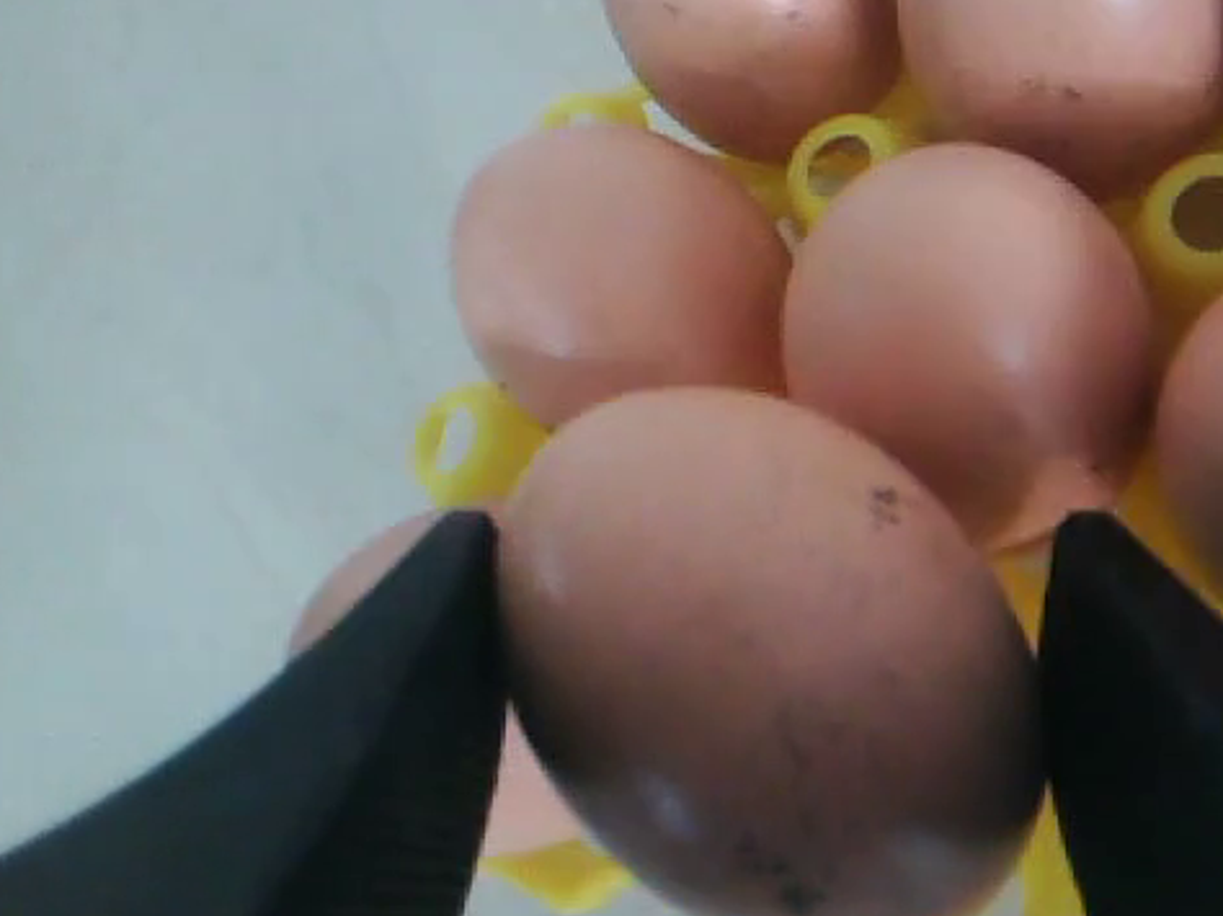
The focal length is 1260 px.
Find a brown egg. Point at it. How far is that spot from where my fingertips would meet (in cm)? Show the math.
Where the fingertips would meet: pixel (781, 637), depth ≈ 12.0 cm
Brown egg: pixel (775, 669), depth ≈ 9.5 cm
Forward = object depth - fingertip depth = 9.5 - 12.0 = -2.5 cm
Right of the fingertips ≈ 0.0 cm
Down from the fingertips ≈ -0.4 cm
Total distance = sqrt(forward^2 + right^2 + down^2) = sqrt((-2.5)^2 + 0.0^2 + (-0.4)^2) = 2.5 cm
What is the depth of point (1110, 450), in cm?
13.6
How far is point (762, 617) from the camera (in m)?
0.096
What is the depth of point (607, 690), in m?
0.098
